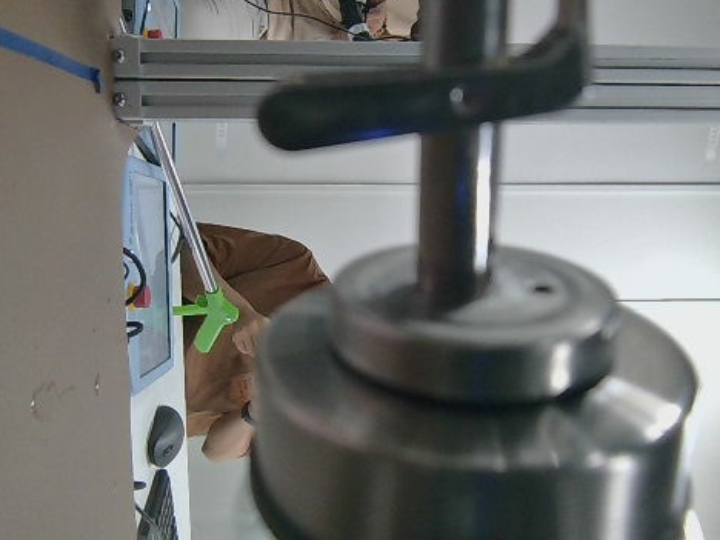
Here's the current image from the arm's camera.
Input: does the camera sit more than 27 cm from the spot at (554, 96)
[A] Yes
[B] No
Output: [B]
Input: What's the z-distance of the spot at (290, 90) from the camera?
[A] 15.5 cm
[B] 5.4 cm
[C] 9.1 cm
Output: [A]
Input: is the spot at (630, 399) further away than 9.2 cm from cam
[A] No
[B] Yes
Output: [B]
